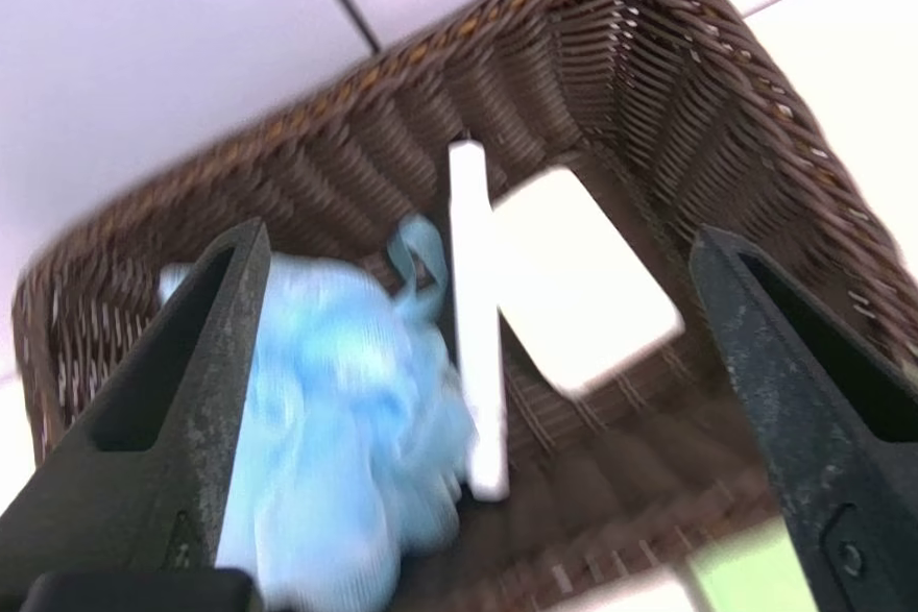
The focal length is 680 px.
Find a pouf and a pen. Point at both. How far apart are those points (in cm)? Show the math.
Pouf: pixel (344, 431), depth ≈ 21.9 cm
Pen: pixel (477, 321), depth ≈ 28.7 cm
Offset in the image plane ≈ 5.7 cm
Depth offset = 28.7 − 21.9 = 6.8 cm
Straight-line distance = √(offset in the image plane² + depth offset²) = √(5.7² + 6.8²) = 8.9 cm
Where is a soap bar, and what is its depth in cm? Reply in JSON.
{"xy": [579, 282], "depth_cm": 27.9}
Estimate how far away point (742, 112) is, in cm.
22.1
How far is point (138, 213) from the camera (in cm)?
26.6
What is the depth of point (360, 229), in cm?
32.9
